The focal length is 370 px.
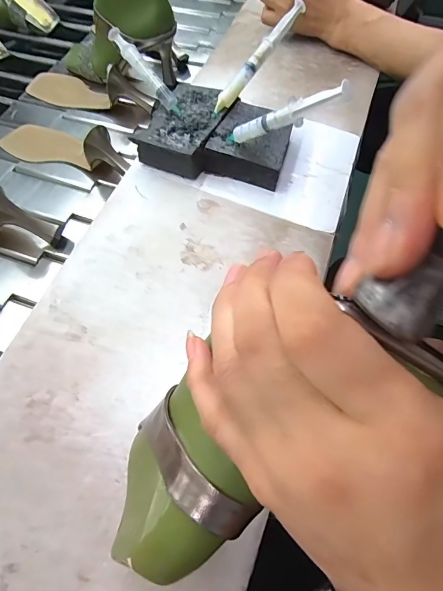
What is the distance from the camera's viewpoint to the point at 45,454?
28.2 cm

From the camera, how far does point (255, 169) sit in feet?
1.325

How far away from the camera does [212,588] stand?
0.784ft

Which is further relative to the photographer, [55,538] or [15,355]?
[15,355]

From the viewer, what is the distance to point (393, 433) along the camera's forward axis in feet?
0.348

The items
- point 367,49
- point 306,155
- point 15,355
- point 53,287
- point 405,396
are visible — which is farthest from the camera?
point 367,49

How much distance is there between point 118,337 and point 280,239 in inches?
7.42

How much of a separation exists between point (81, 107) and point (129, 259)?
0.369m

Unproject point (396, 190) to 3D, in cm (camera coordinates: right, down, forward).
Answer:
(5.2, -3.1, 11.0)

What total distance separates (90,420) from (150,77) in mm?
382

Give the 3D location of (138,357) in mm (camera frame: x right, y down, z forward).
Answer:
(-72, 54, 322)

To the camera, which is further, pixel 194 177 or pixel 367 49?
pixel 367 49

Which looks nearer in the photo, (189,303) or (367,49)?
(189,303)

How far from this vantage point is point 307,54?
565mm

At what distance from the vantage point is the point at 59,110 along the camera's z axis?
1.934 ft

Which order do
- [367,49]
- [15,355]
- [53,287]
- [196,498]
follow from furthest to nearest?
[367,49] → [53,287] → [15,355] → [196,498]

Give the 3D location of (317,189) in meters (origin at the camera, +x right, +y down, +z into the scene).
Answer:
(0.110, -0.122, 0.425)

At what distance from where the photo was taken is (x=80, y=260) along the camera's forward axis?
1.227ft

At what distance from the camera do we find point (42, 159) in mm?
530

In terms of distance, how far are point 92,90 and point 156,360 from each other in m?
0.513

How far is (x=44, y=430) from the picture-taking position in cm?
29.0

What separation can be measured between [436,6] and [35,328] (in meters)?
2.563
